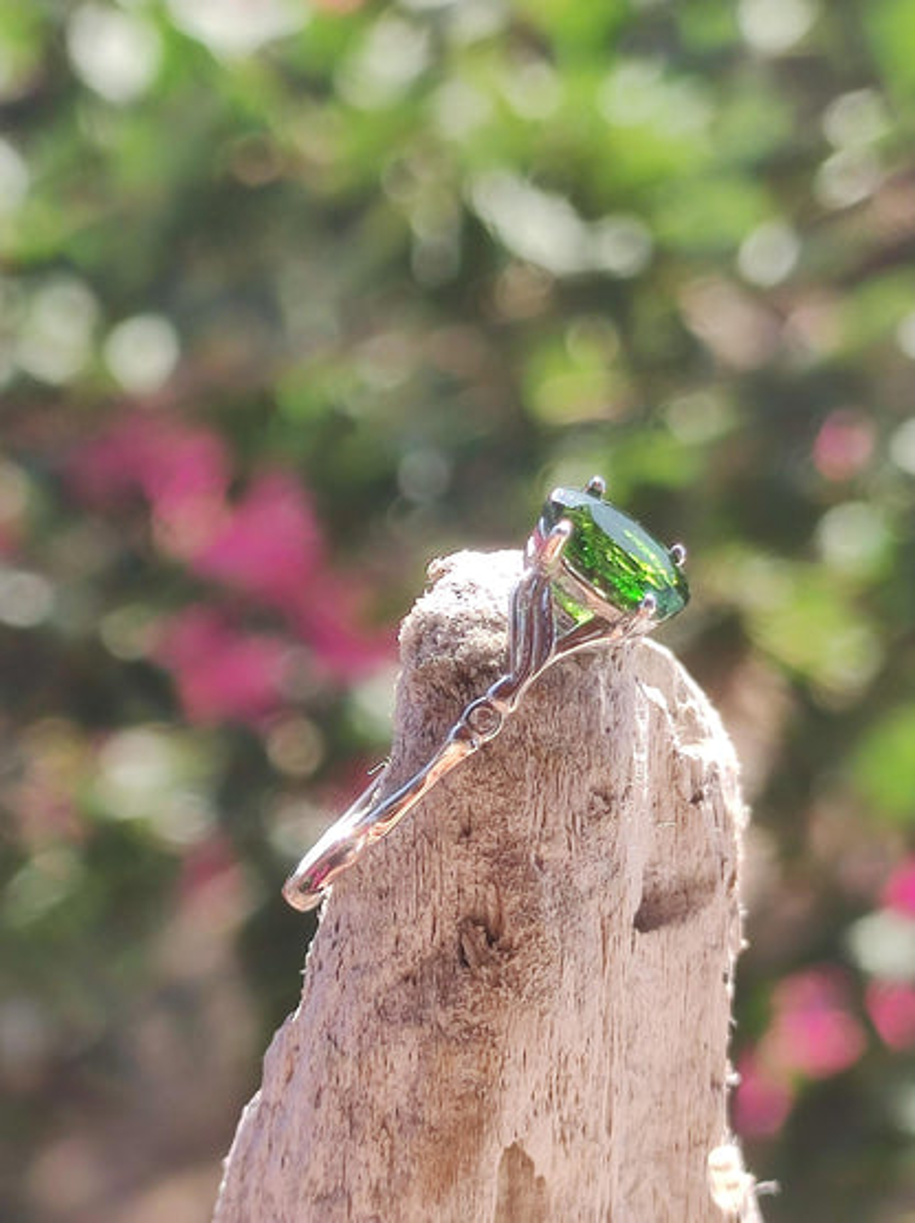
> How long would the silver ring be if I held it up to a ruler? Report lengths in millimetres. A rough figure will do. Answer in a sentence.
At full length, the silver ring measures close to 26 mm.
> how far away is the silver ring from the camera in this shot
Report lengths in millimetres. A rough figure will do. Answer in a sentence.
In camera coordinates, the silver ring has a depth of 147 mm.
> Need depth of the green gemstone at 612,557 from the camera. Report lengths in millimetres. A rough figure will do. Answer in a sentence.
The camera depth at the green gemstone at 612,557 is 152 mm.
> How long would a straight line from the driftwood at 520,955 to the green gemstone at 612,557 be? Report lengths in millimetres. A rough figure will do. Answer in a sentence.
The Euclidean distance from the driftwood at 520,955 to the green gemstone at 612,557 measures 21 mm.
